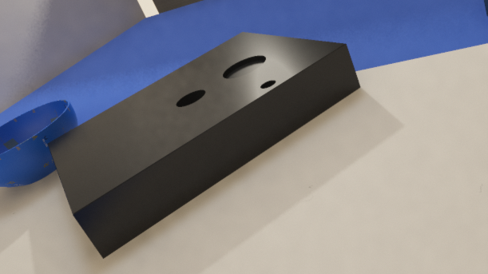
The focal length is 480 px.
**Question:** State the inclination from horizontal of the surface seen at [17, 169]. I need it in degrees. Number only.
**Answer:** 68

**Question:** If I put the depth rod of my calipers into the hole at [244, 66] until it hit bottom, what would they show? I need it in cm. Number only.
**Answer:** 0.4

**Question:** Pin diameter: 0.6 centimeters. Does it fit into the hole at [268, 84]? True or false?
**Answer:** True.

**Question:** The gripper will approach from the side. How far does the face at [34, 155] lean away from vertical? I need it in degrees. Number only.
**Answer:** 14

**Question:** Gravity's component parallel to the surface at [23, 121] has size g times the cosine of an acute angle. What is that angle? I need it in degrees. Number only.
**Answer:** 5

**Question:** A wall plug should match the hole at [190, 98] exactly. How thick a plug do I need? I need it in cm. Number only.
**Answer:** 2.3

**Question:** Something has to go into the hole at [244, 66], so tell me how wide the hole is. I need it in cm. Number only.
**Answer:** 3.4

